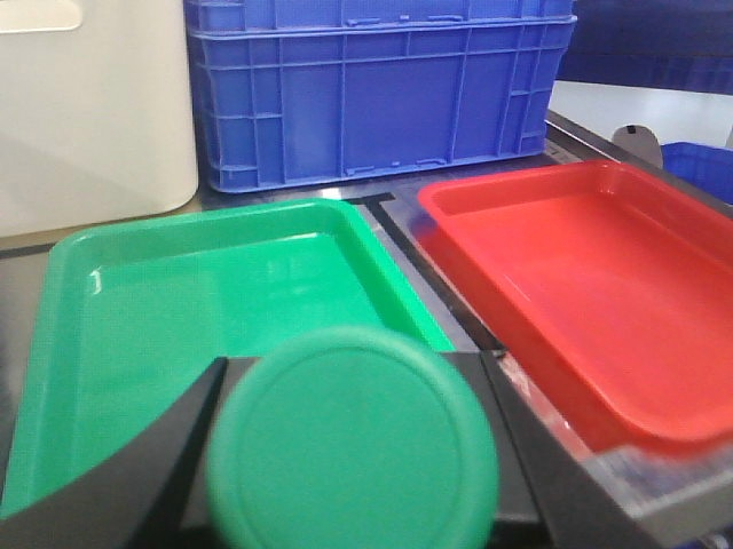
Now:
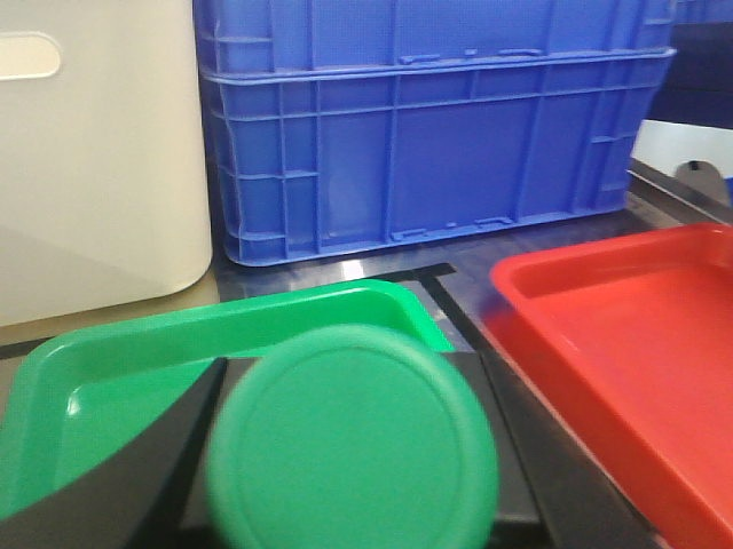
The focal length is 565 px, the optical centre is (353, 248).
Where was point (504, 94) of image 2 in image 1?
[434, 52]
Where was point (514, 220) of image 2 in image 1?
[448, 160]
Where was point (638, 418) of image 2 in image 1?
[506, 281]
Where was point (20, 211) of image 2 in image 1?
[48, 135]
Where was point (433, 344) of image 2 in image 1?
[366, 239]
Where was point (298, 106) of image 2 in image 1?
[265, 59]
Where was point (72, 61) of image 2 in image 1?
[89, 18]
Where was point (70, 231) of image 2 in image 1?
[86, 154]
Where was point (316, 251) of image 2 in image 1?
[283, 181]
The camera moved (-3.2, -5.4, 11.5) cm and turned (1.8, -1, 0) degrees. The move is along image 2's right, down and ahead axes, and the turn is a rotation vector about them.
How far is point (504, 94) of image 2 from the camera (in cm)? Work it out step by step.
Match in image 1: (434, 52)
Lens distortion: small
Corrected for the turn = (434, 52) rotated by (-1.8, 1, 0) degrees = (443, 71)
Disparity in x = 443 - 504 = -61 px
Pixels from centre = 443 - 353 = 90 px
Depth = (focal length * move right - pixels from centre * move ahead) / disparity = (565 * (-3.2) - 90 * 11.5) / (-61) = (-1808 - 1035) / (-61) = -2843 / (-61) = 46.6 cm
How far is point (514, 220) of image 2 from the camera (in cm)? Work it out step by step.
Match in image 1: (448, 160)
Lens distortion: small
Corrected for the turn = (448, 160) rotated by (-1.8, 1, 0) degrees = (458, 178)
Disparity in x = 458 - 514 = -56 px
Pixels from centre = 458 - 353 = 105 px
Depth = (focal length * move right - pixels from centre * move ahead) / disparity = (565 * (-3.2) - 105 * 11.5) / (-56) = (-1808 - 1207.5) / (-56) = -3015.5 / (-56) = 53.8 cm
